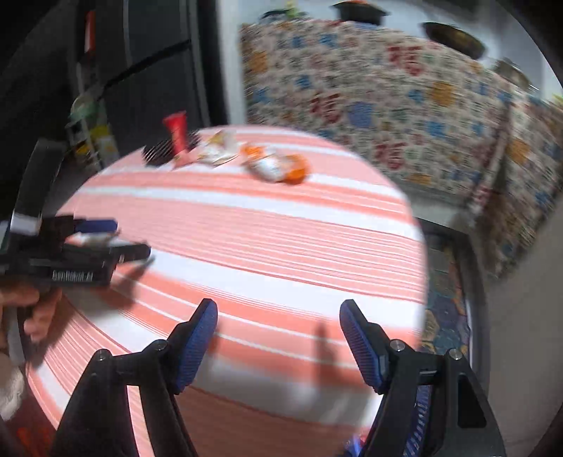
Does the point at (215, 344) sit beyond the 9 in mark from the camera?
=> No
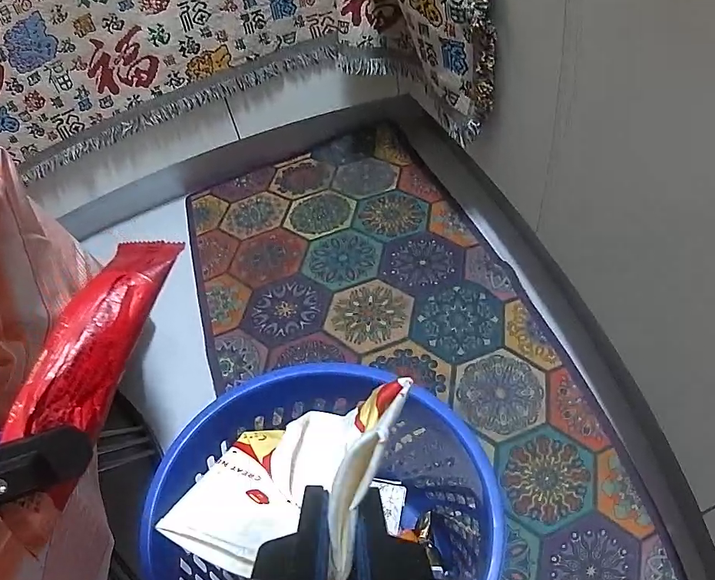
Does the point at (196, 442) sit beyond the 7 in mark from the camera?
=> Yes
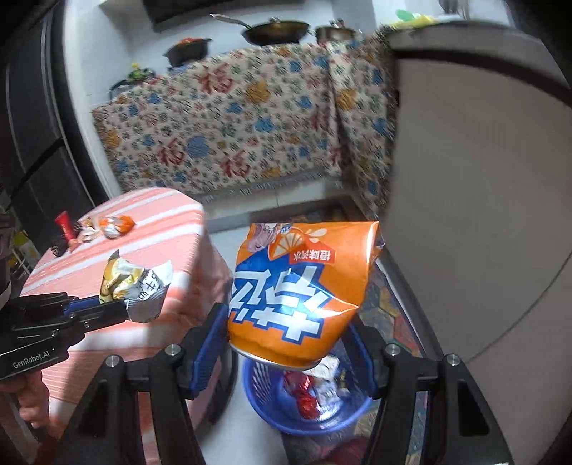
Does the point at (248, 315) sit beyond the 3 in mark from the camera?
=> Yes
